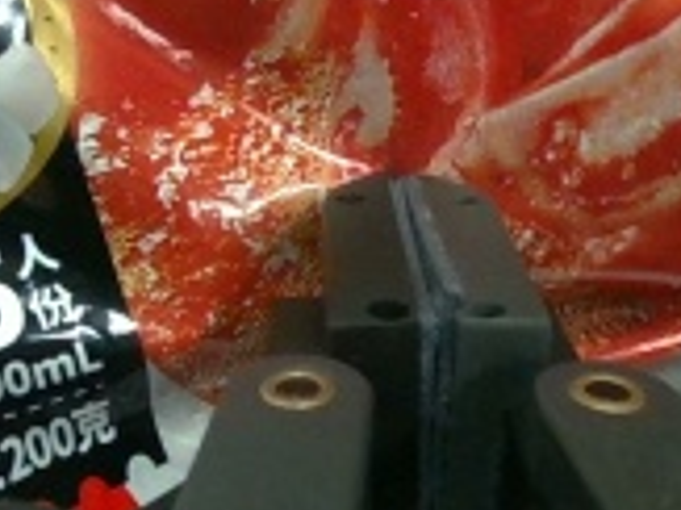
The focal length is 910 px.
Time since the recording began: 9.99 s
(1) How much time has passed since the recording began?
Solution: 9.99 s
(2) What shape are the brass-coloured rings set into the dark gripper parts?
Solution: They are round, looking like ovals from this angle.
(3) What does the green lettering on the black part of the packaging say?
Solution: The lettering on the black part is white rather than green, and the readable portion includes "200克".
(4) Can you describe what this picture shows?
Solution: A dark two-jawed gripper with its jaws closed is in front of shiny, mostly red plastic packaging that has a black section with white Chinese text on the left.
(5) How far away from the viewer does the packet @ (290, 89) sit? Tell me briefly.
Solution: Estimated at 10.7 cm.
